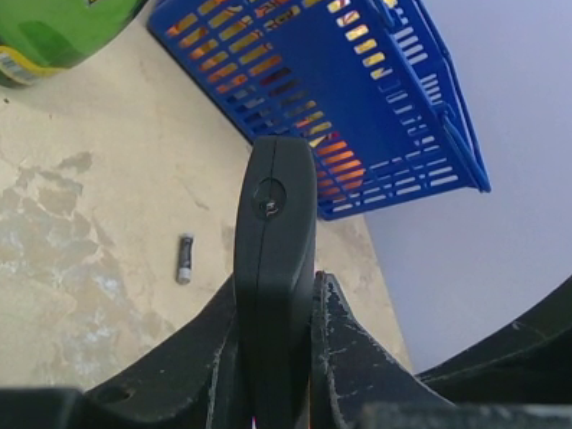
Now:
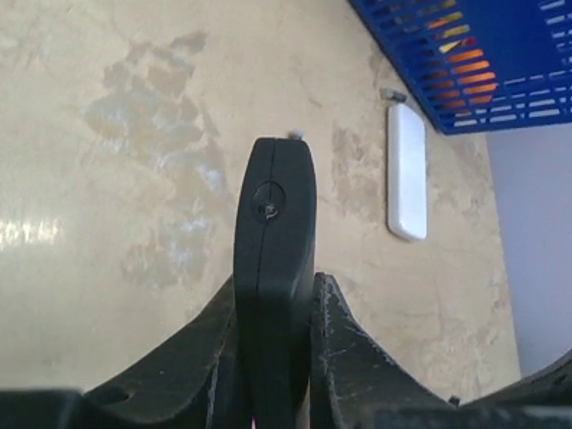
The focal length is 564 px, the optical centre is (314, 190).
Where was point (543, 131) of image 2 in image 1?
[411, 207]
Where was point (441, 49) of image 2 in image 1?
[311, 144]
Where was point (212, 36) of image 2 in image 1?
[98, 155]
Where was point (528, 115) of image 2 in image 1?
[395, 194]
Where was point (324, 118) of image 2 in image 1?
[212, 219]
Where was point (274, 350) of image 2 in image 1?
on the gripper
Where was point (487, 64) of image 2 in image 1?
[352, 153]
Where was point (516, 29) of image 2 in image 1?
[371, 121]
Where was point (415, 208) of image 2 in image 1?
hidden
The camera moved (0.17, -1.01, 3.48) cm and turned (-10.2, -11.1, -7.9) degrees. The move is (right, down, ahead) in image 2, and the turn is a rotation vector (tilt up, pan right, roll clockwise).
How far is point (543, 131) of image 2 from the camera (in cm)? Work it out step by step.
Same point in image 1: (411, 207)
Lens distortion: small
Corrected for the turn = (411, 207) rotated by (10.2, 11.1, 7.9) degrees = (534, 126)
Shift in x = 534 − 543 = -9 px, too small to triangulate
Estimated depth ≈ 78.6 cm
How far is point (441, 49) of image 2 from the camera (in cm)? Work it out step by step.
Same point in image 1: (311, 144)
Lens distortion: small
Corrected for the turn = (311, 144) rotated by (10.2, 11.1, 7.9) degrees = (437, 46)
Shift in x = 437 − 441 = -4 px, too small to triangulate
Estimated depth ≈ 55.4 cm
